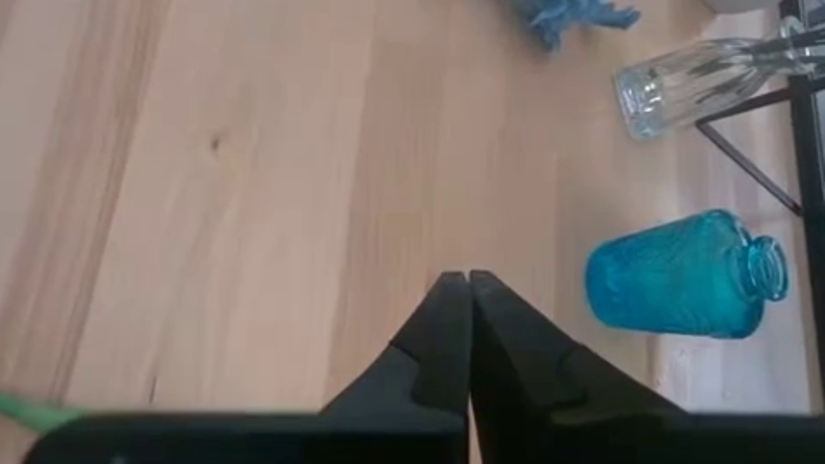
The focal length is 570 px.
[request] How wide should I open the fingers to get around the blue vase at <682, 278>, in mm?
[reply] About 63 mm, judging by the image.
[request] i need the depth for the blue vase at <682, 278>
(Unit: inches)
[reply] 11.8 in or so.
